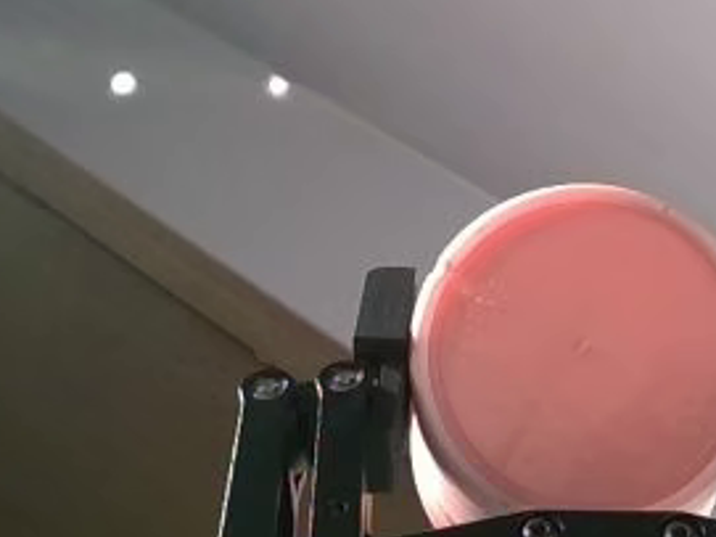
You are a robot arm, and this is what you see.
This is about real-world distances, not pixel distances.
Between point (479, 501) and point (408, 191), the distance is 1.1 metres.
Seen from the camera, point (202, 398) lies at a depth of 1.2 metres.
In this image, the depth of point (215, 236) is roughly 1.3 metres.
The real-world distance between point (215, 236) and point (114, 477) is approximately 0.3 metres.
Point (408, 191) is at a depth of 1.2 metres.
